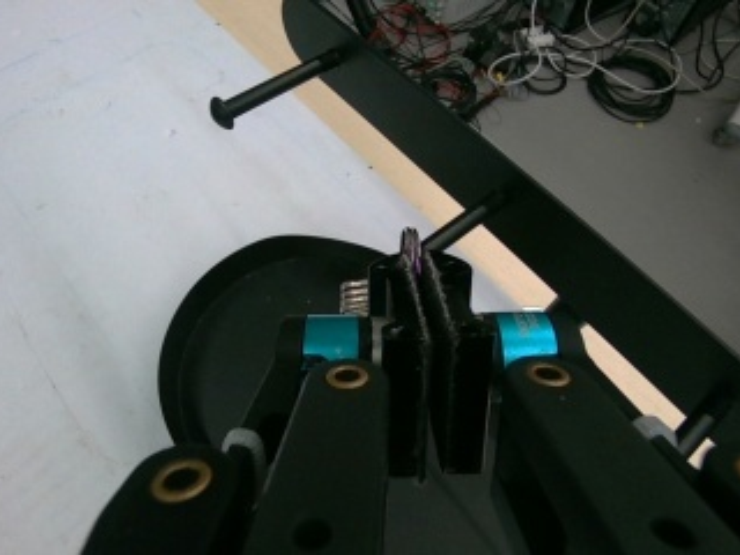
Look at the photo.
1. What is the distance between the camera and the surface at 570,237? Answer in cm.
11.8 cm
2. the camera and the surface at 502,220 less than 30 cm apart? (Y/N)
Y
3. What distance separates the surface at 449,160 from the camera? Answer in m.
0.136 m
